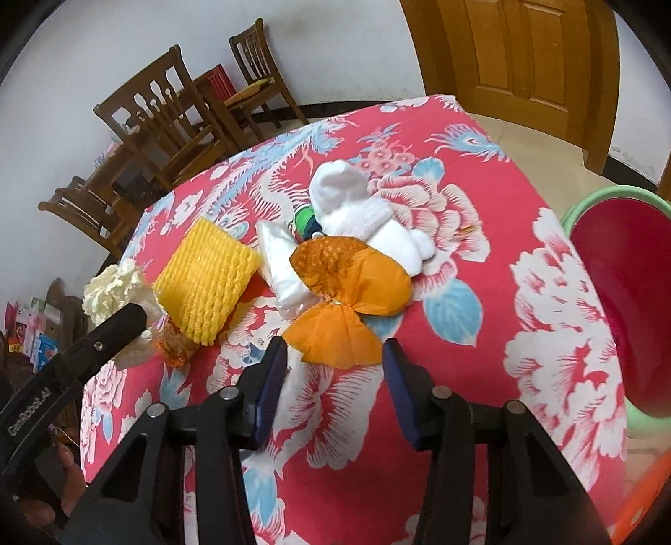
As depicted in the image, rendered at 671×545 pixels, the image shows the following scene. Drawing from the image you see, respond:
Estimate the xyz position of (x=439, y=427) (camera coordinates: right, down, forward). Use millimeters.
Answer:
(32, 44, 63)

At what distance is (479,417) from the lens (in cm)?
6.5

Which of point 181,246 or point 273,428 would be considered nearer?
point 273,428

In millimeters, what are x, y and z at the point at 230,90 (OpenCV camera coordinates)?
(-892, -1626, 1663)

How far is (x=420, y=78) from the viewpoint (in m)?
0.982

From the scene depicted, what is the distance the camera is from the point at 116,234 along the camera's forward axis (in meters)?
1.066

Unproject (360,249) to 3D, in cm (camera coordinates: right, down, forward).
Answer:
(1.3, -1.4, 12.1)

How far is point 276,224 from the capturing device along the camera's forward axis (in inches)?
7.01

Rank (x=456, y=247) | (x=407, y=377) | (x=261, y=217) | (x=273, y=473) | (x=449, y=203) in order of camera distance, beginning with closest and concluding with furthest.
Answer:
1. (x=407, y=377)
2. (x=273, y=473)
3. (x=456, y=247)
4. (x=449, y=203)
5. (x=261, y=217)

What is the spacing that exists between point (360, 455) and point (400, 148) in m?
0.252

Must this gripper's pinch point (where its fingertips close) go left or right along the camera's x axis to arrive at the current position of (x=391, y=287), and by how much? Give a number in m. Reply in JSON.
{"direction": "right", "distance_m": 0.027}

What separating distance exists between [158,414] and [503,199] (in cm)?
22.8

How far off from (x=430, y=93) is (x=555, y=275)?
135.5 centimetres

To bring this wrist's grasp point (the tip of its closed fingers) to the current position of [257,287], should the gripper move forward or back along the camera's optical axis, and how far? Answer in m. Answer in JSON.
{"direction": "forward", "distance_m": 0.060}

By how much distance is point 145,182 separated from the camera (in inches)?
50.72

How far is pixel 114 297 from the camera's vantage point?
11.4cm

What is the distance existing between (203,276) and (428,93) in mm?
1402

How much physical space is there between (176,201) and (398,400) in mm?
434

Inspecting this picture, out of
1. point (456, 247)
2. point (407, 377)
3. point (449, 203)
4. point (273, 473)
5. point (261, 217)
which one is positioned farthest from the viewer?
point (261, 217)

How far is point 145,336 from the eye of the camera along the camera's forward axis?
0.393 ft

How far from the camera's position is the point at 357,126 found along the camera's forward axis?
27.8 centimetres

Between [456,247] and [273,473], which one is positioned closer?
[273,473]

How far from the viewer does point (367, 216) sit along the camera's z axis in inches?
5.39

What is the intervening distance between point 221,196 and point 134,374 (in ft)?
0.780

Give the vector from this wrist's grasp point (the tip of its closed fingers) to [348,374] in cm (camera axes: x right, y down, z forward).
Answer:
(0.7, 1.6, 0.4)

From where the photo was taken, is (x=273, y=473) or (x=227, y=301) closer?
(x=273, y=473)

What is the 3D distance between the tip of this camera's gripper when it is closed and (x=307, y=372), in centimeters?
2.7
